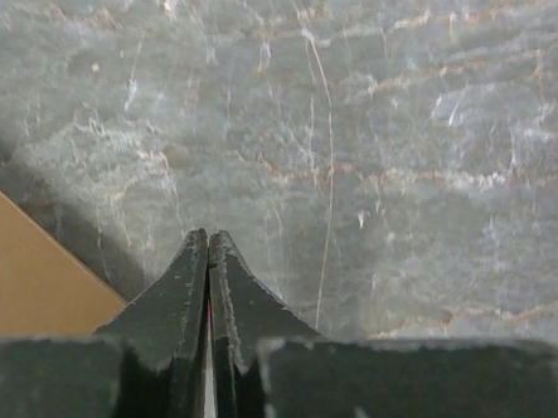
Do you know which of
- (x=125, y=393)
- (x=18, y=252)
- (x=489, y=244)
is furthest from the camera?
(x=489, y=244)

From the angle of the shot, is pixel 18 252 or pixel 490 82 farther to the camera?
pixel 490 82

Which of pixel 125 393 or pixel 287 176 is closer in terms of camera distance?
pixel 125 393

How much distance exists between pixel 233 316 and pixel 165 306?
0.012m

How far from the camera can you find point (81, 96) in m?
0.212

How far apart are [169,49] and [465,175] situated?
0.398 ft

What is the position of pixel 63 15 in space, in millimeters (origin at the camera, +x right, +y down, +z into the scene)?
(-91, -82, 217)

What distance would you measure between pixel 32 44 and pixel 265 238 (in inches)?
5.04

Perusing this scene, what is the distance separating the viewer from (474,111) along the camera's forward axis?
0.663 feet

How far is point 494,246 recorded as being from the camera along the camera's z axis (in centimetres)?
19.7

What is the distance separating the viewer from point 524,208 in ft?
0.648

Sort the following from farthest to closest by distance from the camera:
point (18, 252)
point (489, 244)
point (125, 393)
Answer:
point (489, 244) > point (18, 252) > point (125, 393)

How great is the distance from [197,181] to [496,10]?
0.417ft

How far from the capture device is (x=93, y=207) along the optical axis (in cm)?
20.7

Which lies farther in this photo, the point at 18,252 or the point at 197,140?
the point at 197,140

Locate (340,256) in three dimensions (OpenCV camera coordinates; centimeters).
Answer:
(2.1, 1.7, 20.0)

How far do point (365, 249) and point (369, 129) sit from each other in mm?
44

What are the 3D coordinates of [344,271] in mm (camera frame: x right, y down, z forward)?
(23, 22, 199)

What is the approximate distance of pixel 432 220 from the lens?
0.653 ft

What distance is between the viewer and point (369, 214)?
20.1cm

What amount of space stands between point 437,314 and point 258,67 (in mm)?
110

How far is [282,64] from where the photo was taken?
0.683ft

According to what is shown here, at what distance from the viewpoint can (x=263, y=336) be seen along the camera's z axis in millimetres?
79
